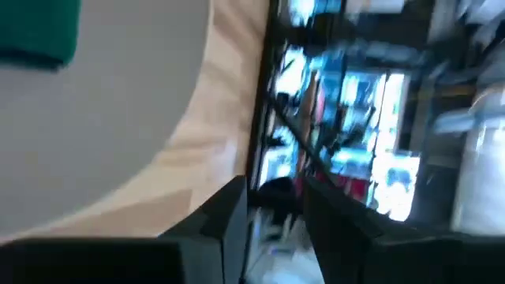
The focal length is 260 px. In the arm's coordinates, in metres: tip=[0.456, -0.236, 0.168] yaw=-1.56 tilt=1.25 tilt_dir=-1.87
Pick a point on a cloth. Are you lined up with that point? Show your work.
Cloth: at (39, 23)
Going straight down, the gripper lands at: (21, 124)
Offset right in the image ≈ 0.021 m
Offset up in the image ≈ 0.054 m
Image right, in the arm's axes = (cos(yaw), sin(yaw)) = (cos(-1.56), sin(-1.56)) = (0.011, -1.000)
Image up, in the arm's axes = (-sin(yaw), cos(yaw)) = (1.000, 0.011)
Move = offset right × image right + offset up × image up = 0.021 × (0.011, -1.000) + 0.054 × (1.000, 0.011) = (0.054, -0.020) m
Goal = tip + move = (0.456, -0.236) + (0.054, -0.020) = (0.510, -0.256) m
Distance to move = √(0.054² + (-0.020)²) = 0.058 m
Lined up (within 0.02 m)? 0.058 ≥ 0.02, so no
